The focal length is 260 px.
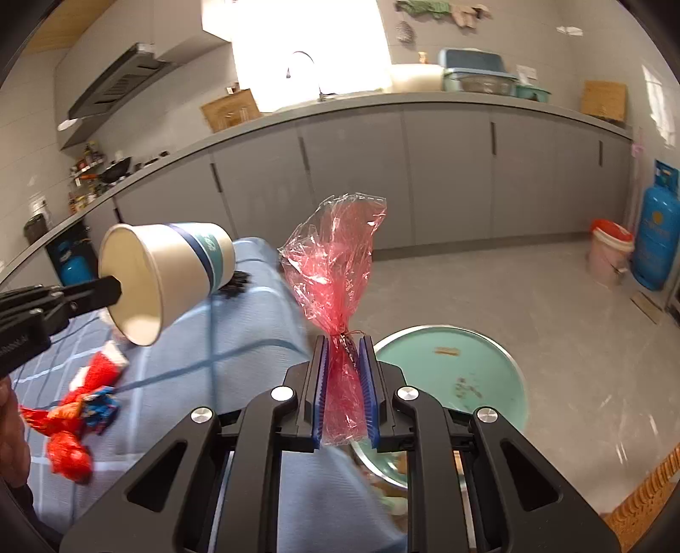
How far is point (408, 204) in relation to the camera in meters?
1.085

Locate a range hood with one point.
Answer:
[119,86]

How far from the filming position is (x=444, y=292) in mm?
1001

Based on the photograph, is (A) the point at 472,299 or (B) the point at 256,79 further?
(B) the point at 256,79

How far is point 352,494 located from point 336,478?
15 mm

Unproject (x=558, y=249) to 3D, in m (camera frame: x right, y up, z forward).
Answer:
(1.196, 0.164, 1.063)

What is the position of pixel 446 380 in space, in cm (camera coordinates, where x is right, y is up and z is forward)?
(17.5, -16.5, 38.6)

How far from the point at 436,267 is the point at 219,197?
1.065 metres

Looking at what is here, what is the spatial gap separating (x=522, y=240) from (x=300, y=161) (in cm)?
115.8

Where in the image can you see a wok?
(116, 168)

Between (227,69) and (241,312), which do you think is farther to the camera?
(227,69)

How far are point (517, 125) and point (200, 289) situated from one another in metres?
1.292

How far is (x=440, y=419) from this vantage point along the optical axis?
2.49 inches

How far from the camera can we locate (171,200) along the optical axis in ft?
3.638

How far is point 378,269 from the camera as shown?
1216mm

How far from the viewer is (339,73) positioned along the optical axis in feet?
3.908

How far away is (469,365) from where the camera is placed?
34.0 centimetres

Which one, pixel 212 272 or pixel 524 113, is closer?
pixel 212 272

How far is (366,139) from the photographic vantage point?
37.05 inches
